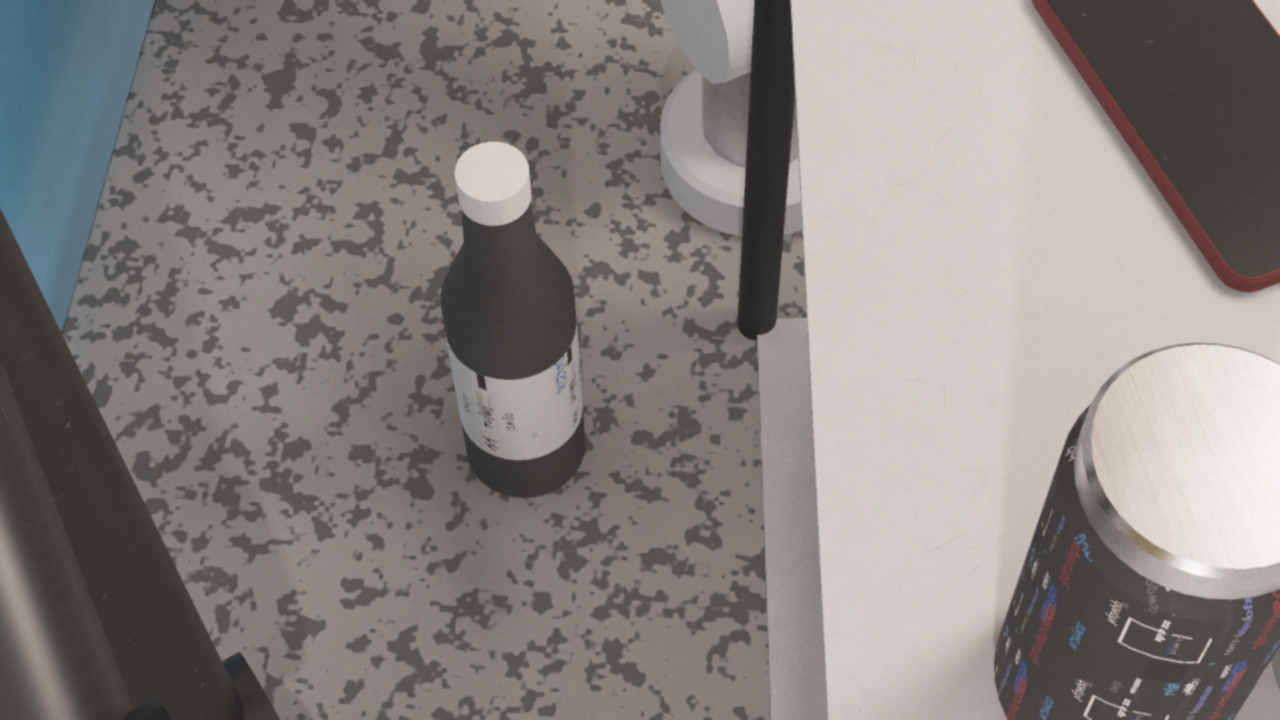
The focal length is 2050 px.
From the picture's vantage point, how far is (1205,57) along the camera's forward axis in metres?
0.74

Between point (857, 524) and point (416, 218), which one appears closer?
point (857, 524)

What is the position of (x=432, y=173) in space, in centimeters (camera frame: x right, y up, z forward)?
(-11.3, 10.2, 112.2)

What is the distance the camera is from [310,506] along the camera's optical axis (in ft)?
3.34

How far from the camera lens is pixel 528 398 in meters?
0.94

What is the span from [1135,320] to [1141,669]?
192 mm

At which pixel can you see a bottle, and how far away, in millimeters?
(511,333), 893 millimeters

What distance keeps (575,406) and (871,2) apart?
0.28m

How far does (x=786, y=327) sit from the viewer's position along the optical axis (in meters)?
1.06

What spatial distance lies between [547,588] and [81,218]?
0.38 m

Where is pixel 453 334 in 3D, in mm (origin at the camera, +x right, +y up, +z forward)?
(-82, 11, 907)

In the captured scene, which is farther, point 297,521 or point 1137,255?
point 297,521

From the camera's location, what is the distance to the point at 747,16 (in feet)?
3.12

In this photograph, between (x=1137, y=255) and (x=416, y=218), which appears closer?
(x=1137, y=255)

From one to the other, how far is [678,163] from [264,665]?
336 millimetres

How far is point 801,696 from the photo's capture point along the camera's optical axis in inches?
37.65

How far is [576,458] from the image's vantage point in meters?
1.01

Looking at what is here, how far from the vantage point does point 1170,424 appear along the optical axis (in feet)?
1.66
